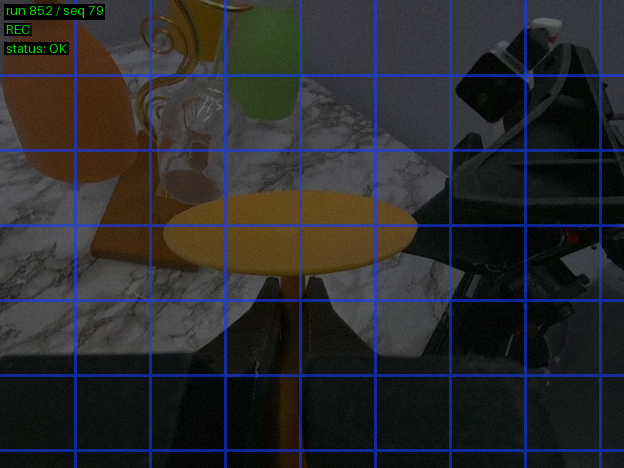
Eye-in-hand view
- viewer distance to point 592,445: 49 centimetres
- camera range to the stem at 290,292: 12 centimetres
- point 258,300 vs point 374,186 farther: Point 374,186
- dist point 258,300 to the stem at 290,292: 1 centimetre
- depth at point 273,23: 34 centimetres
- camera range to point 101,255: 43 centimetres
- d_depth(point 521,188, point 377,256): 7 centimetres
